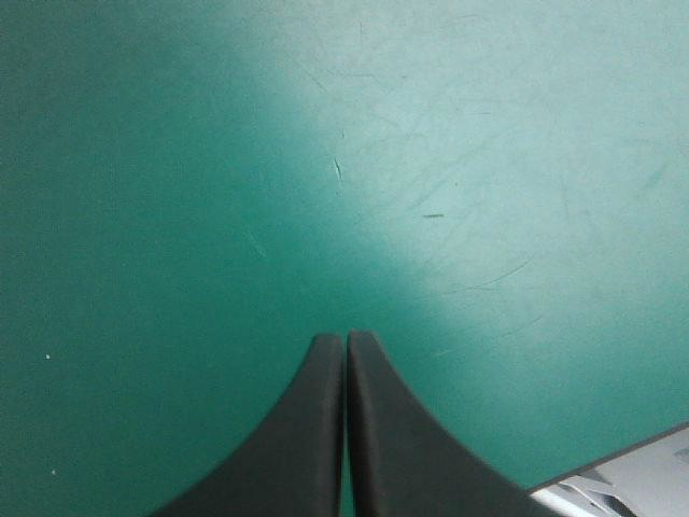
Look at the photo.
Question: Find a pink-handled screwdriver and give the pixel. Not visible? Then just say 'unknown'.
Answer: unknown

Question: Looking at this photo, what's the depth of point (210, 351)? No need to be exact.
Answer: 259 millimetres.

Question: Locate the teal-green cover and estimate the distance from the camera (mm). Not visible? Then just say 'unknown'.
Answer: (486, 129), 248 millimetres

